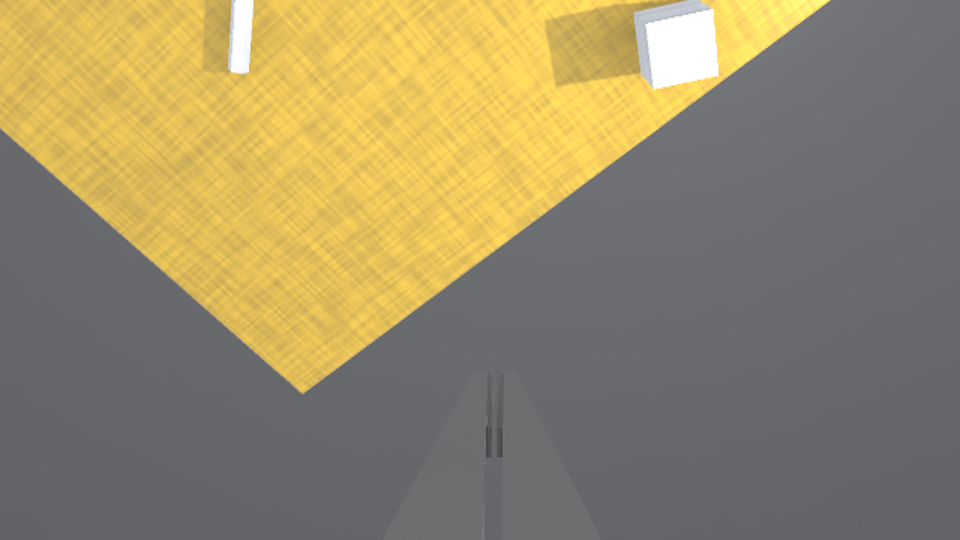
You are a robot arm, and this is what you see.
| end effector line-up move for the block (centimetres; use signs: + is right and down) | (+7.9, -0.3) |
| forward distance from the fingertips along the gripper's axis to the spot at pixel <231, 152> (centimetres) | 27.1 |
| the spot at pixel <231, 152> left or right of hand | left |
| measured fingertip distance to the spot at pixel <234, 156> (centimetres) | 30.8 |
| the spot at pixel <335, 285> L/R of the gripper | left |
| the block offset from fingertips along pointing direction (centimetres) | 25.4 |
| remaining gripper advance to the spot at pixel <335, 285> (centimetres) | 27.2 |
